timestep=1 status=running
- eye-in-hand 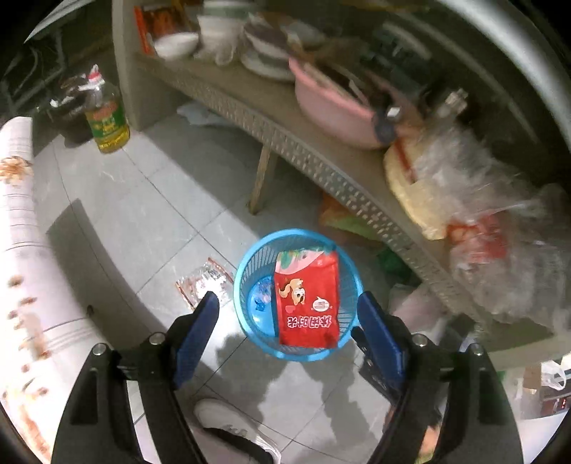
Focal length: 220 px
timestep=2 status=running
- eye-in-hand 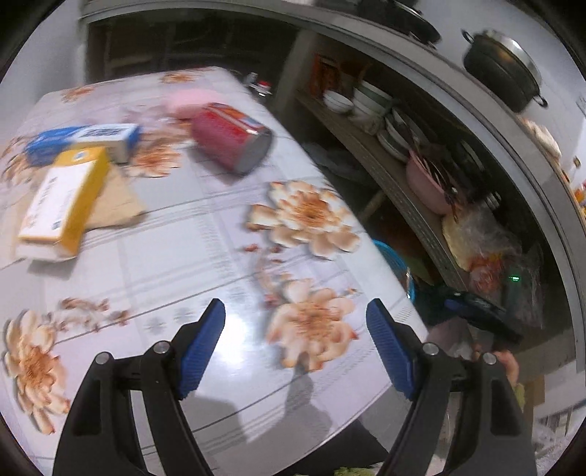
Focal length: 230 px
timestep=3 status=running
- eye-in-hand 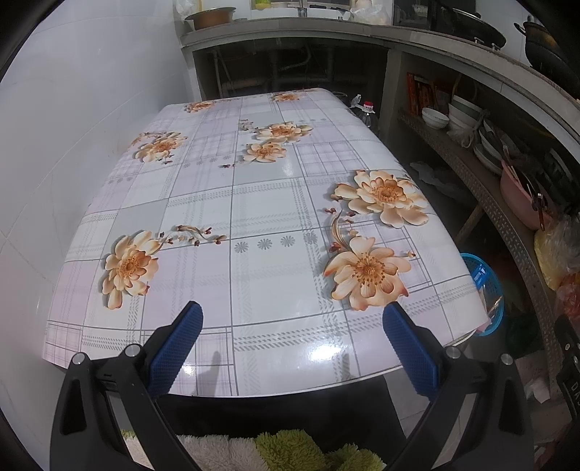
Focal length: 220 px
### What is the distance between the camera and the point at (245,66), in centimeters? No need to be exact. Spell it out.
one hundred fourteen centimetres

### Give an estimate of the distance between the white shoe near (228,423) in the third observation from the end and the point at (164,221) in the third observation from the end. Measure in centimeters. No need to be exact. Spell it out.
fifty-eight centimetres

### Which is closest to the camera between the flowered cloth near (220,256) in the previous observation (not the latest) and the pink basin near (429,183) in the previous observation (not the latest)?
the flowered cloth

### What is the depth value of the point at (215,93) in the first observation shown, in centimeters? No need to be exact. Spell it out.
thirty-six centimetres

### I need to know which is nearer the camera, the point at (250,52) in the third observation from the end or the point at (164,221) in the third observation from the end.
the point at (250,52) in the third observation from the end

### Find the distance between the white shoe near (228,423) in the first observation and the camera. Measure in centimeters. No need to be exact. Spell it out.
thirty-seven centimetres

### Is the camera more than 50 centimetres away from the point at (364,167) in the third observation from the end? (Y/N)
N

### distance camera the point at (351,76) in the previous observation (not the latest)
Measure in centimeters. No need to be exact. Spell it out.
eighty-seven centimetres

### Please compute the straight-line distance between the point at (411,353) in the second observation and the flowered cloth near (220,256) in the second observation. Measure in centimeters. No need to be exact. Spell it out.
seventeen centimetres

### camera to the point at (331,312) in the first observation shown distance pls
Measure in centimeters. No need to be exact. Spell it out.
forty-two centimetres

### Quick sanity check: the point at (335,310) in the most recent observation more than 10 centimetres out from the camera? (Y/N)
Y

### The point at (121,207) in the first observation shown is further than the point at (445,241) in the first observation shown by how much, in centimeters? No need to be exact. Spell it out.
twenty-three centimetres

